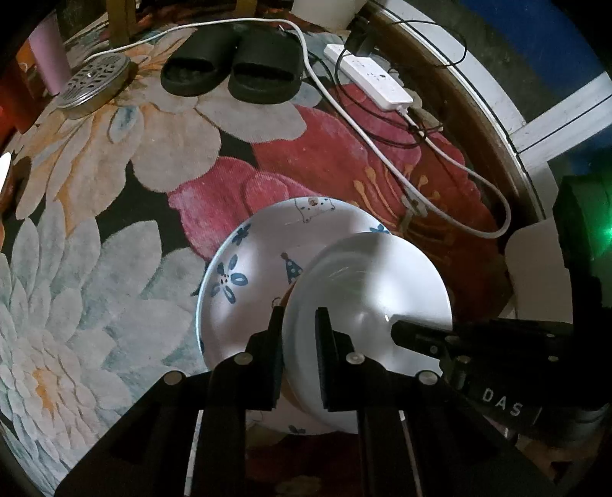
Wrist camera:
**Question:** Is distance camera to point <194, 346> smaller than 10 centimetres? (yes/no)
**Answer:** no

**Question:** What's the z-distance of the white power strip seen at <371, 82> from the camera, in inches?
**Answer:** around 11.9 inches

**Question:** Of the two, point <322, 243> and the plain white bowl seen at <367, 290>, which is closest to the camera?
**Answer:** the plain white bowl seen at <367, 290>

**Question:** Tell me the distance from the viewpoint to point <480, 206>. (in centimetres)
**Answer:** around 35.5 centimetres

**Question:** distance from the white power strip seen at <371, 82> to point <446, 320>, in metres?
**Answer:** around 0.372 metres

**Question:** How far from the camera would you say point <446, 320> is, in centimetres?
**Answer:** around 12.6 centimetres

